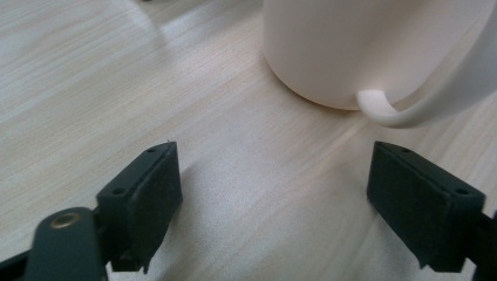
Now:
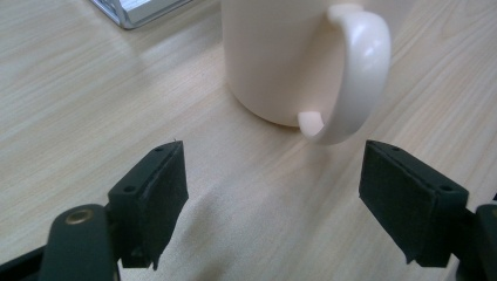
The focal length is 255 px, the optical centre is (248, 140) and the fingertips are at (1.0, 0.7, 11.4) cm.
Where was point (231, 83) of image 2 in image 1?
[269, 58]
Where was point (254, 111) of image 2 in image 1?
[298, 91]
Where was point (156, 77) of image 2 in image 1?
[181, 52]
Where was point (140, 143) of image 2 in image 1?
[163, 126]
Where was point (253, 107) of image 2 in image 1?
[297, 85]
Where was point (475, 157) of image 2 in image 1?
out of view
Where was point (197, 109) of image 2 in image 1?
[229, 88]
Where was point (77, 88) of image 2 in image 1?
[91, 63]
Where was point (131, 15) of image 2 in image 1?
out of view
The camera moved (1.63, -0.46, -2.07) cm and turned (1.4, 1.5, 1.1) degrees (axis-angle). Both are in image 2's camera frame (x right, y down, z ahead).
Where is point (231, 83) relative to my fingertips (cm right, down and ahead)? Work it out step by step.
Match in image 1: (269, 58)
Lens distortion: small
With the camera's turn undone = (269, 58) rotated by (-1.4, -1.5, -1.1) degrees = (261, 65)
Parallax in x = 261 - 231 = 30 px
Pixels from centre = 261 - 248 = 13 px
Depth = (focal length · move right - pixels from centre · move ahead) / parallax = (255 · 1.63 - 13 · (-2.07)) / 30 = (415.65 - (-26.91)) / 30 = 442.56 / 30 = 14.8 cm
Right of the camera = (x - centre x) · depth / focal length = (231 - 248) · 14.8 / 255 = -1.0 cm
Down from the camera = (y - centre y) · depth / focal length = (83 - 140) · 14.8 / 255 = -3.3 cm
From the fingertips = (right, down, depth) - fingertips = (-1.0, -3.3, 14.8) - (1.0, 0.7, 11.4) = (-2.0, -4.0, 3.4) cm
Between the fingers? no
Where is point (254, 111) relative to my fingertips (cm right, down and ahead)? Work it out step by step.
Match in image 1: (298, 91)
Lens distortion: small
With the camera's turn undone = (298, 91) rotated by (-1.4, -1.5, -1.1) degrees = (290, 97)
Parallax in x = 290 - 254 = 36 px
Pixels from centre = 290 - 248 = 42 px
Depth = (focal length · move right - pixels from centre · move ahead) / parallax = (255 · 1.63 - 42 · (-2.07)) / 36 = (415.65 - (-86.94)) / 36 = 502.59 / 36 = 14.0 cm
Right of the camera = (x - centre x) · depth / focal length = (254 - 248) · 14.0 / 255 = 0.3 cm
Down from the camera = (y - centre y) · depth / focal length = (111 - 140) · 14.0 / 255 = -1.6 cm
From the fingertips = (right, down, depth) - fingertips = (0.3, -1.6, 14.0) - (1.0, 0.7, 11.4) = (-0.7, -2.3, 2.6) cm
Between the fingers? no
